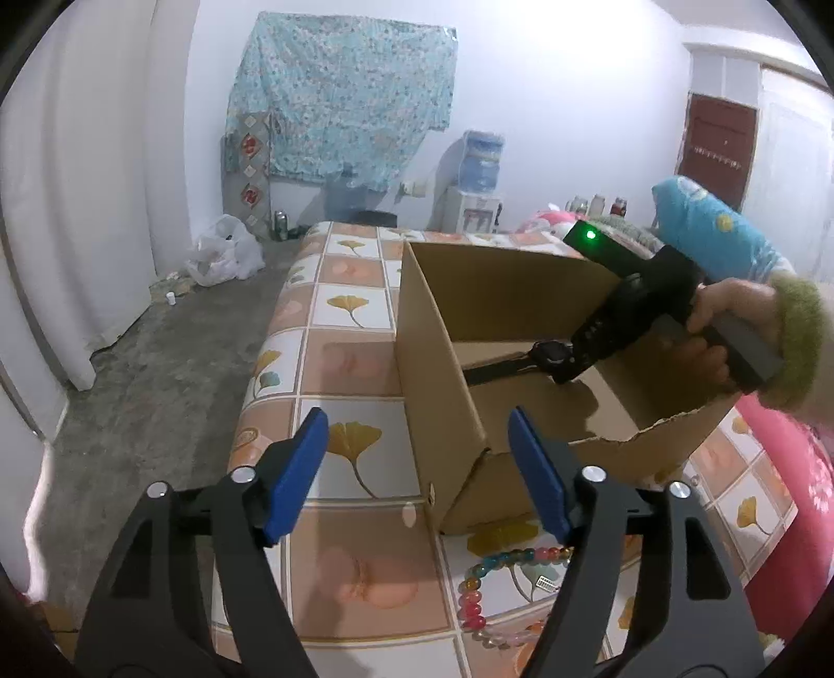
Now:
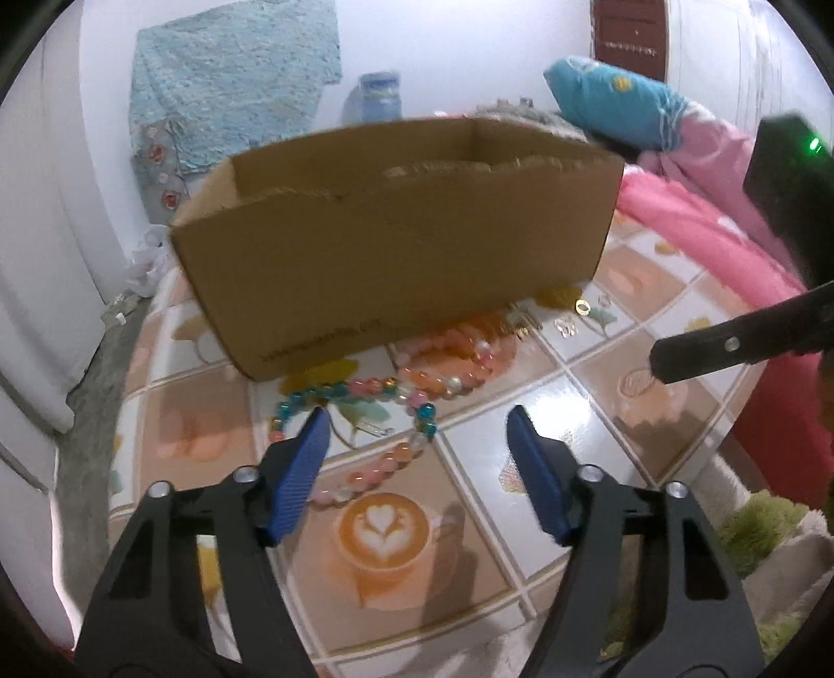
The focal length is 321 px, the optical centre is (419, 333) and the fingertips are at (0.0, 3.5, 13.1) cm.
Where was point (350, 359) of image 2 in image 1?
[530, 524]
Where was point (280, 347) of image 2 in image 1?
[488, 518]
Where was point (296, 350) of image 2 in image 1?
[497, 519]
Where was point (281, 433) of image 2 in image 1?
[474, 589]
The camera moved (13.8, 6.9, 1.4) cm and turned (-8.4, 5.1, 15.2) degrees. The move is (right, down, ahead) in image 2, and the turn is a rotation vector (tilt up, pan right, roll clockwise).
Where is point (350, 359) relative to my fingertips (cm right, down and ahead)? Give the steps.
In image 1: (530, 524)
Lens distortion: too large to triangulate
Estimated depth ~ 20.7 cm
Right of the camera = (x - centre x) * depth / focal length = (350 - 419) * 20.7 / 321 = -4.4 cm
Down from the camera = (y - centre y) * depth / focal length = (359 - 333) * 20.7 / 321 = 1.7 cm
From the fingertips = (right, down, depth) - fingertips = (-4.4, 1.7, 20.7) - (0.0, 3.5, 13.1) = (-4.4, -1.8, 7.6) cm
Between the fingers? no
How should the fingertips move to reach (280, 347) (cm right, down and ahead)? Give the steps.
In image 1: (488, 518)
Lens distortion: too large to triangulate
Estimated depth ~ 18.5 cm
Right of the camera ~ -8.6 cm
Down from the camera ~ 0.8 cm
From the fingertips = (right, down, depth) - fingertips = (-8.6, 0.8, 18.5) - (0.0, 3.5, 13.1) = (-8.6, -2.7, 5.4) cm
Between the fingers? no
